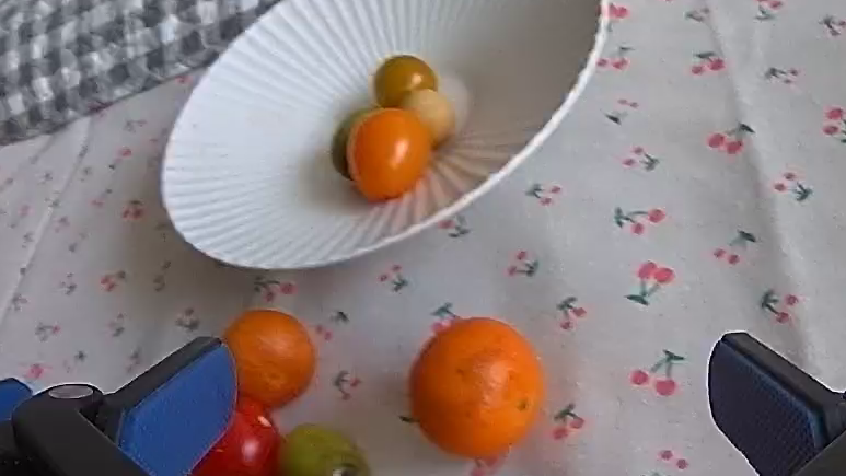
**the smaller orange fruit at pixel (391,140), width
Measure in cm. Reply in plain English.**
Edge to edge, the smaller orange fruit at pixel (391,140) spans 3.6 centimeters.

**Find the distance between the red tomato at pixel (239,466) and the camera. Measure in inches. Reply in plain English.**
The camera is separated from the red tomato at pixel (239,466) by 9.9 inches.

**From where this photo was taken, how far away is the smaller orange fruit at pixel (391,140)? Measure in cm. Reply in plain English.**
Measured from the camera, the smaller orange fruit at pixel (391,140) is 31.9 centimeters away.

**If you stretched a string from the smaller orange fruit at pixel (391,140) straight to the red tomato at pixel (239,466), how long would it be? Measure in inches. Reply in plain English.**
The 3D distance between the smaller orange fruit at pixel (391,140) and the red tomato at pixel (239,466) comes to 5.4 inches.

